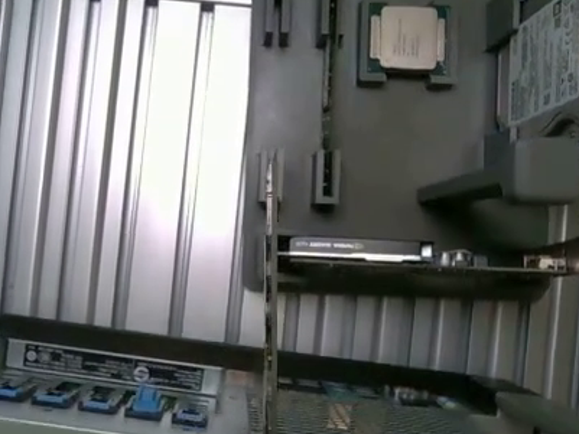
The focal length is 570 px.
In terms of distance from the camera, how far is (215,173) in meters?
0.39

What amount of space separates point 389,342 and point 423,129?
148 mm

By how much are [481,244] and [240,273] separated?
165 mm

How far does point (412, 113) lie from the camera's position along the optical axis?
15.82 inches

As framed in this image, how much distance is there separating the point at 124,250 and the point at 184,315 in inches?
2.37

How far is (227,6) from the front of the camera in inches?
15.83

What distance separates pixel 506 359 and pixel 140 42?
0.34 metres

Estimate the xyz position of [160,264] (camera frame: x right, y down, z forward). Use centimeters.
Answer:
(-8.8, 3.3, 38.1)

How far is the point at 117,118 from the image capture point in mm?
387

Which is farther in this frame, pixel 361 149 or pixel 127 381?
pixel 361 149

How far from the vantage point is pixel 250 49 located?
0.40 m

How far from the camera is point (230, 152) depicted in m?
0.39

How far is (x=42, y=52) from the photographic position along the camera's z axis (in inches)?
15.10

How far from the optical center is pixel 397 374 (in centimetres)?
38.0

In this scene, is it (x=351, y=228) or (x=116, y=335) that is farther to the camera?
(x=351, y=228)

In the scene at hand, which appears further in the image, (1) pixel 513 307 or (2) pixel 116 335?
(1) pixel 513 307

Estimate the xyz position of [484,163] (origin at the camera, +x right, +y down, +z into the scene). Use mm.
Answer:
(132, -36, 404)

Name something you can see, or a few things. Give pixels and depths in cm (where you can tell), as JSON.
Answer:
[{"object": "card", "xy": [416, 255], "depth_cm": 31.6}, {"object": "CPU", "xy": [409, 36], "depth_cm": 39.2}, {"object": "hard drive", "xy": [568, 32], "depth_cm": 32.4}, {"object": "ram", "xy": [267, 306]}]
